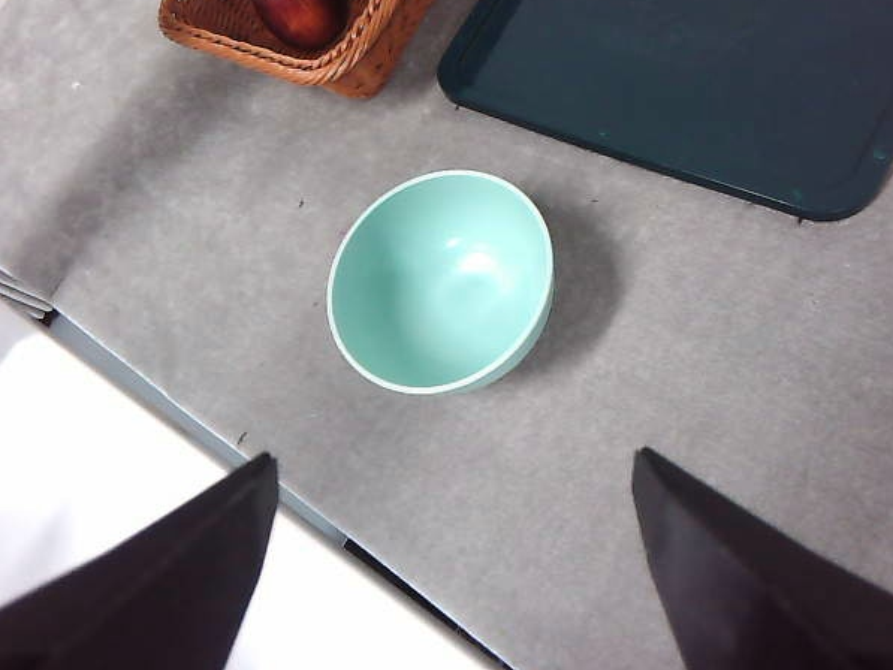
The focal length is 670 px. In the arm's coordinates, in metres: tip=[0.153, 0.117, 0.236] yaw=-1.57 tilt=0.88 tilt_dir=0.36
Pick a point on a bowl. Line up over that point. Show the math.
Bowl: pixel (440, 274)
Going straight down, the gripper lands at: (639, 567)
Error right in the image ≈ -0.095 m
Error up in the image ≈ 0.161 m
Image right, in the arm's axes = (cos(yaw), sin(yaw)) = (cos(-1.57), sin(-1.57)) = (0.001, -1.000)
Image up, in the arm's axes = (-sin(yaw), cos(yaw)) = (1.000, 0.001)
Move = error right * image right + error up * image up = -0.095 * (0.001, -1.000) + 0.161 * (1.000, 0.001) = (0.161, 0.095) m
Target = tip + move = (0.153, 0.117) + (0.161, 0.095) = (0.314, 0.212) m
Length of the move = sqrt(0.161^2 + 0.095^2) = 0.187 m
Lined up already (within 0.02 m)? 0.187 >= 0.02, so no
